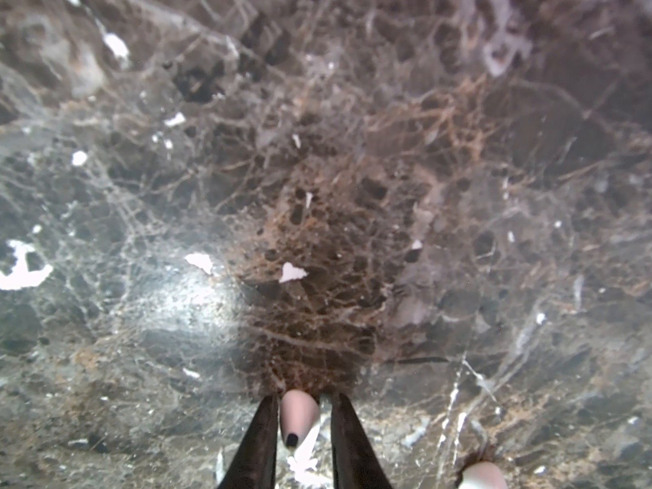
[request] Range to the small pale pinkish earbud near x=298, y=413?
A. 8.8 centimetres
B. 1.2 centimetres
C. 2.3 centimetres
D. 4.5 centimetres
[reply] A
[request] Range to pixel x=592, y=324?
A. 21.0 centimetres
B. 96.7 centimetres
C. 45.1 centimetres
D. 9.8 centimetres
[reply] D
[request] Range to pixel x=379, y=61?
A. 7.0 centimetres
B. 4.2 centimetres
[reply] A
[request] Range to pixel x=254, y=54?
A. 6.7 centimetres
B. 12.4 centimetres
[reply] A
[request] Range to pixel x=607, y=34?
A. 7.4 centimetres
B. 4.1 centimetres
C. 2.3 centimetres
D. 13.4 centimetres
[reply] A
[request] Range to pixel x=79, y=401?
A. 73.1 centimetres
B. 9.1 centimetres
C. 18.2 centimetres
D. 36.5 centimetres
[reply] B
